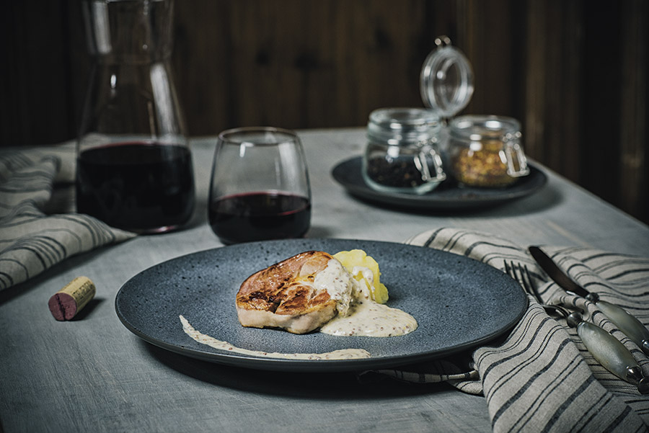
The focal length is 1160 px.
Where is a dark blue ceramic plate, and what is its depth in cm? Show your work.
Position in the image: (407, 277)
Endpoints: (115, 305), (525, 305)
Span in pixels = 525 - 115 = 410 px
Physical span ≈ 28.8 cm
Distance from the camera = focal length · physical span / span in pixels = 1160 · 28.8 / 410 = 81.5 cm
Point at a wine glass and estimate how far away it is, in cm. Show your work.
Position in the image: (259, 186)
Endpoints: (258, 239), (261, 127)
Span in pixels = √((261 - 258)² + (239 - 127)²) = 112 px
Physical span ≈ 9.2 cm
Distance from the camera = focal length · physical span / span in pixels = 1160 · 9.2 / 112 = 95.3 cm
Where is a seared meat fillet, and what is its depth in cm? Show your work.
Position in the image: (287, 295)
Endpoints: (236, 311), (332, 258)
Span in pixels = √((332 - 236)² + (311 - 258)²) = 110 px
Physical span ≈ 7.3 cm
Distance from the camera = focal length · physical span / span in pixels = 1160 · 7.3 / 110 = 77.0 cm
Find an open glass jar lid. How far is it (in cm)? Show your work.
Position in the image: (446, 79)
Endpoints: (444, 36), (448, 117)
Span in pixels = √((448 - 444)² + (117 - 36)²) = 81 px
Physical span ≈ 8.3 cm
Distance from the camera = focal length · physical span / span in pixels = 1160 · 8.3 / 81 = 118.9 cm
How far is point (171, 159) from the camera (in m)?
0.978
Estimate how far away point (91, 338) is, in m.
0.802
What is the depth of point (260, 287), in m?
0.785
